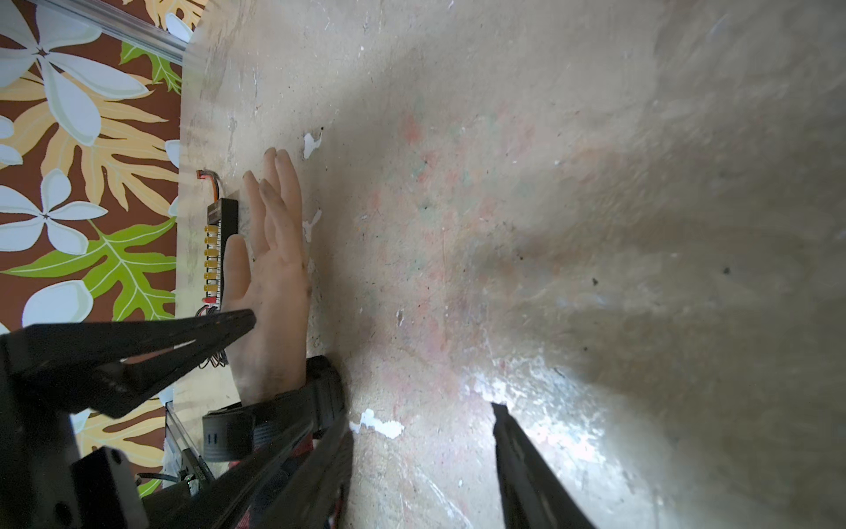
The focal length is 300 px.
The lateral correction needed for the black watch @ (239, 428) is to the left.
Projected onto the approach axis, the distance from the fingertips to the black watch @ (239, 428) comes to five centimetres.
